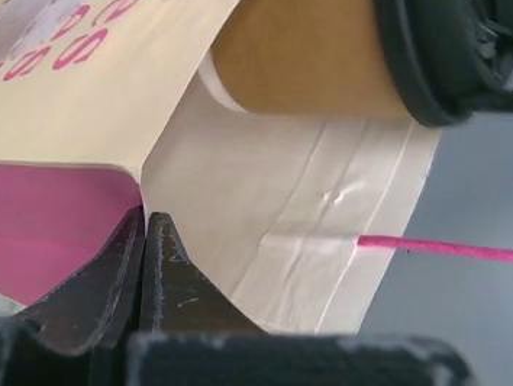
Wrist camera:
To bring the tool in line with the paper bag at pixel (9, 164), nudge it left.
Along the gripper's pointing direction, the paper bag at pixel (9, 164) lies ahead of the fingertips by 1.5 cm.
